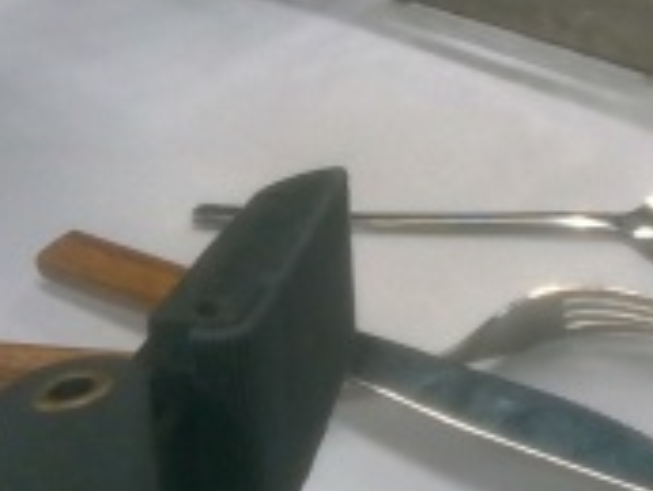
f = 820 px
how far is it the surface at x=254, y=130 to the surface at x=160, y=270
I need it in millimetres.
About 85 mm
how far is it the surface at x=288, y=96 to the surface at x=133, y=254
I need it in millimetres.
About 100 mm
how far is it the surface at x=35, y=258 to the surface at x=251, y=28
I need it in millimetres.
About 154 mm
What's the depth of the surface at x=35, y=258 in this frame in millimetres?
About 262 mm
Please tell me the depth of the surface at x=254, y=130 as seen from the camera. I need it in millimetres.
About 305 mm
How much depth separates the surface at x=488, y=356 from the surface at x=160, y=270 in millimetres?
About 45 mm
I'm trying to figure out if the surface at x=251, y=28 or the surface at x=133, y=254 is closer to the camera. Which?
The surface at x=133, y=254
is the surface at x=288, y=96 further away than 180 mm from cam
Yes
